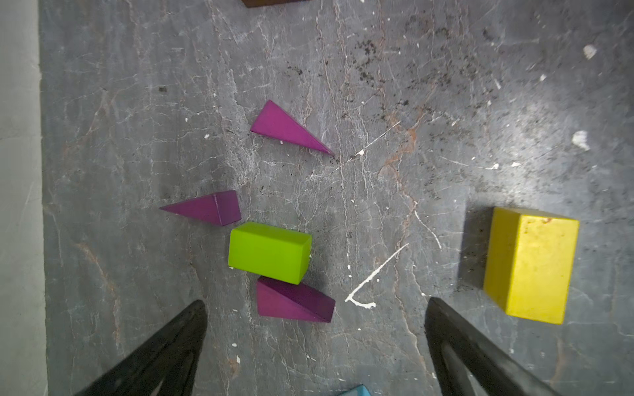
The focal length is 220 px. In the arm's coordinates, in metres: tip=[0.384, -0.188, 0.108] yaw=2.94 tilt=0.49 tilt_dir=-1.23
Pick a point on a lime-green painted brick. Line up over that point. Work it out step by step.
Lime-green painted brick: at (269, 251)
Going straight down, the gripper lands at: (345, 247)
Gap right in the image: about -0.054 m
Gap up in the image: about 0.002 m
Image right, in the arm's axes = (cos(yaw), sin(yaw)) = (cos(2.94), sin(2.94)) = (-0.980, 0.200)
Image up, in the arm's axes = (-sin(yaw), cos(yaw)) = (-0.200, -0.980)
Move = gap right * image right + gap up * image up = -0.054 * (-0.980, 0.200) + 0.002 * (-0.200, -0.980) = (0.053, -0.013) m
New position = tip + move = (0.384, -0.188) + (0.053, -0.013) = (0.437, -0.201) m
Distance to move = sqrt(0.053^2 + (-0.013)^2) = 0.055 m
Lined up to begin with (within 0.02 m)? 0.055 >= 0.02, so no
